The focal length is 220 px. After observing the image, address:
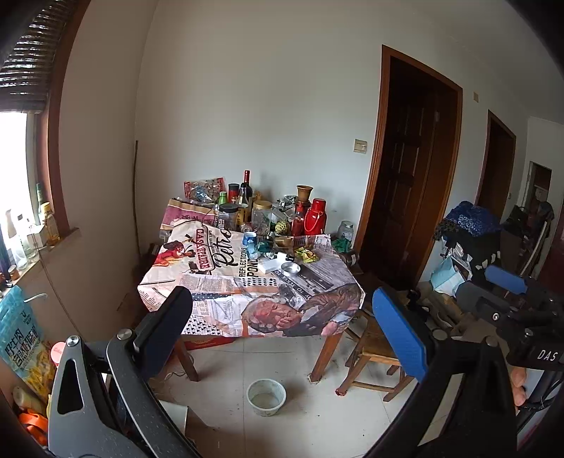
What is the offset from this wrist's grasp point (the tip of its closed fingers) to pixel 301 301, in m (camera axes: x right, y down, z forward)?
(0.058, 0.200, 0.522)

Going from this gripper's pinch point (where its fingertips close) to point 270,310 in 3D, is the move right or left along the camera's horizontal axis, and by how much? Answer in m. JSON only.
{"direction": "left", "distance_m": 0.039}

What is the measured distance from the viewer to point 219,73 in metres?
0.968

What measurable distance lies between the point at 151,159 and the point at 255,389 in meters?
1.419

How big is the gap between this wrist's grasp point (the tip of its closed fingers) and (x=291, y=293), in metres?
0.567

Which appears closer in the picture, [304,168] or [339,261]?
[339,261]

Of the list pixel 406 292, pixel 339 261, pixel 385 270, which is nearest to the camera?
pixel 339 261

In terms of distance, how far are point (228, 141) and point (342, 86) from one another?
2.486ft

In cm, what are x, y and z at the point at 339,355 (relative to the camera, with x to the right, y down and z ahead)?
(36.4, 82.2, 117.6)

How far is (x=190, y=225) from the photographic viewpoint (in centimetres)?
89.6

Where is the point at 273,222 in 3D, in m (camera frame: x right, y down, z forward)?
(-0.047, -0.026, 1.131)

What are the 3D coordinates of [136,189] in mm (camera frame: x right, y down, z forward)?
(-946, -246, 1154)

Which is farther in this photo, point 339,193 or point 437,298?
point 437,298

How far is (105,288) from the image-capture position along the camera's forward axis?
2.726 ft

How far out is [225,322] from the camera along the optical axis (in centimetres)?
65.9

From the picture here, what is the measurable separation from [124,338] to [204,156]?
4.108ft

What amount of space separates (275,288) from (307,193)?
559 mm

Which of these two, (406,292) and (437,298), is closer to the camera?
(437,298)

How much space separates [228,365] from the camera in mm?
1046

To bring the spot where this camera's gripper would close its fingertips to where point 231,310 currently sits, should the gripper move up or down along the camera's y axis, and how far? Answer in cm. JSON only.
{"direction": "down", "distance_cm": 23.0}

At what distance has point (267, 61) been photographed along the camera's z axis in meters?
0.970

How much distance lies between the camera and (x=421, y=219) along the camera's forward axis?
1.714 m

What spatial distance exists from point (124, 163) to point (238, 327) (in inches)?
43.41

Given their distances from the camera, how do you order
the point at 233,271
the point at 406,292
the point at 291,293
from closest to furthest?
1. the point at 291,293
2. the point at 233,271
3. the point at 406,292

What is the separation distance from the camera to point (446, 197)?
1.435 meters

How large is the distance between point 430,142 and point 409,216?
0.743m

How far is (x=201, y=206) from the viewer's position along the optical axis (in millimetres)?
1036
